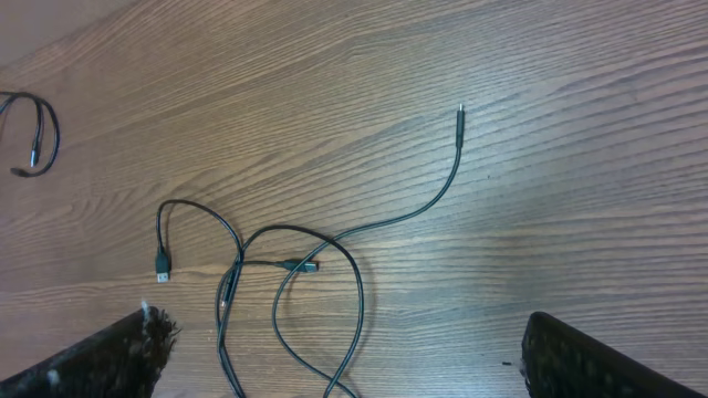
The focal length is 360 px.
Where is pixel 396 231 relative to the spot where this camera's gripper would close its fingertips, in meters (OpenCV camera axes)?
(0.048, 0.001, 0.277)

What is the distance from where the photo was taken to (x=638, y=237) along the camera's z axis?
0.299 m

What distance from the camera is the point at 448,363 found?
35.6 centimetres

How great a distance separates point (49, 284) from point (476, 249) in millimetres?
652

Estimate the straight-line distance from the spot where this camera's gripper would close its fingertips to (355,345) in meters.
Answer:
0.317

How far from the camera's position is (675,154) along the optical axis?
289mm

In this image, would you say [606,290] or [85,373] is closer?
[85,373]

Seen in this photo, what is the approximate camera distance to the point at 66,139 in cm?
55.2

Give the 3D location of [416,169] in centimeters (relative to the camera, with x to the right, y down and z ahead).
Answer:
(6.7, -2.8, 36.3)

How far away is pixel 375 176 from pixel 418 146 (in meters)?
0.054

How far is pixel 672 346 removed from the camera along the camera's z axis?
11.51 inches

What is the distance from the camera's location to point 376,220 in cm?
37.9

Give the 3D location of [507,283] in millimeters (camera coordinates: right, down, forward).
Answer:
(147, 81, 335)

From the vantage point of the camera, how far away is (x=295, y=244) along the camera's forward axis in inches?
16.26

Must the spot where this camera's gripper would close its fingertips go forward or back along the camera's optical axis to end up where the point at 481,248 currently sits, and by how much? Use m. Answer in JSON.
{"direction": "forward", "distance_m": 0.248}

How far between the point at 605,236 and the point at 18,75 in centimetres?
85.4

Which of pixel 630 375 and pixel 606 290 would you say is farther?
pixel 606 290

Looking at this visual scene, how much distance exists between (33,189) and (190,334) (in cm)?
38.1

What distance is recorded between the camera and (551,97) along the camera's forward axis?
32.0cm

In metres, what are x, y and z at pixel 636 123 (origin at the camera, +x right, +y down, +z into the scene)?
(0.240, -0.062, 0.298)

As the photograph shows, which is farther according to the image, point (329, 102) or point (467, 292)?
point (329, 102)

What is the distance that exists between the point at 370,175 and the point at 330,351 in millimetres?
201

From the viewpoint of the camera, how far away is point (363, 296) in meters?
0.386

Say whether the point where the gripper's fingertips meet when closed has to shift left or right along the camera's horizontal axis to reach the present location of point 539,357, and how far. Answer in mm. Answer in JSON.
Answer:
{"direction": "right", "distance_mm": 46}

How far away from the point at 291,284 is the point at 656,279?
34.6 cm
